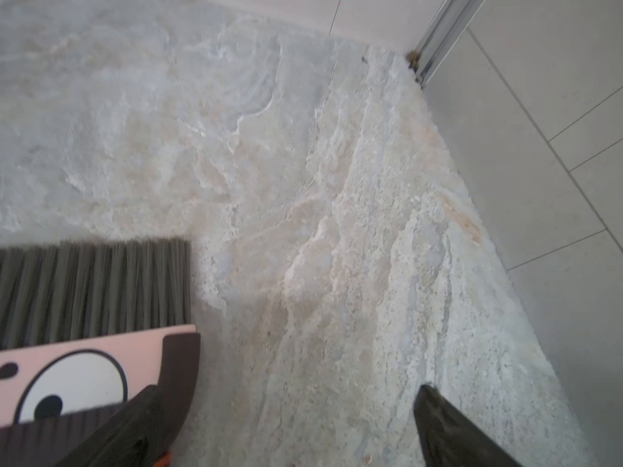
Weighing the point at (375, 35) against the brush at (54, 283) for camera distance, the nearer is the brush at (54, 283).
From the look of it, the point at (61, 355) is 0.11 meters from the camera.
Of the point at (368, 224) and the point at (583, 242), the one with the larger depth is the point at (583, 242).
Weighing the point at (457, 175) against the point at (308, 353) for camera distance, the nearer is the point at (308, 353).
The depth of the point at (576, 165) is 0.29 meters.
distance from the brush at (54, 283) to the point at (457, 175) is roughly 0.36 meters
The distance separating the point at (368, 224) and the point at (576, 165) is roughly 0.22 meters.
